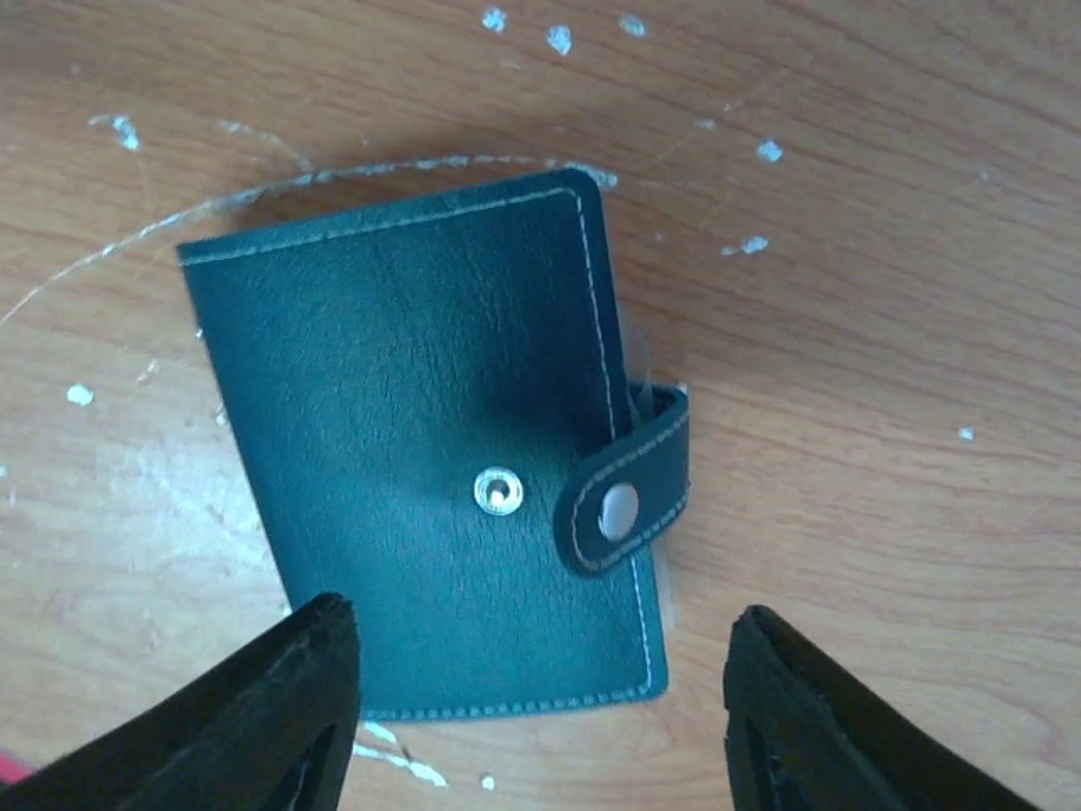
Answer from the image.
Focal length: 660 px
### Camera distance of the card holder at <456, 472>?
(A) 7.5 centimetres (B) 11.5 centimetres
(B) 11.5 centimetres

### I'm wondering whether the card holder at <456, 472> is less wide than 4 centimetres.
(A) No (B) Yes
(A) No

